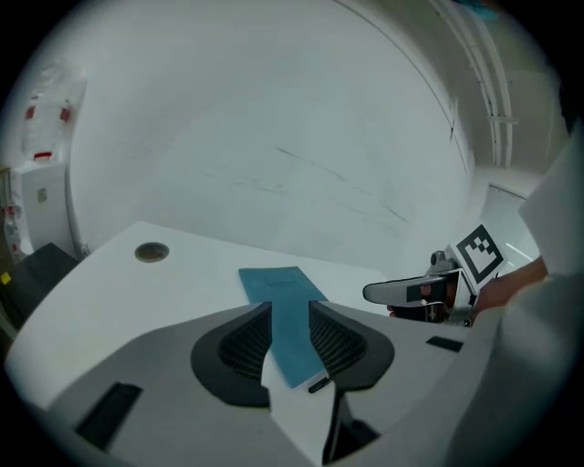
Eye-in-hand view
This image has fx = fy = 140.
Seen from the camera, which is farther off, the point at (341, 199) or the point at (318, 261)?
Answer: The point at (341, 199), it's more distant.
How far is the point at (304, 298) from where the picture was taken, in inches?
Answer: Looks like 10.2 inches.
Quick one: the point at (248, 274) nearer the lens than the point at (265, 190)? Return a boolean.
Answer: True
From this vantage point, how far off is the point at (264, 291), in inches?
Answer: Maybe 9.4 inches.
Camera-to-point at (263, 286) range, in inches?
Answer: Around 9.8 inches.
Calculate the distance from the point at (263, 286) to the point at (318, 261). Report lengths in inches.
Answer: That's roughly 9.8 inches.
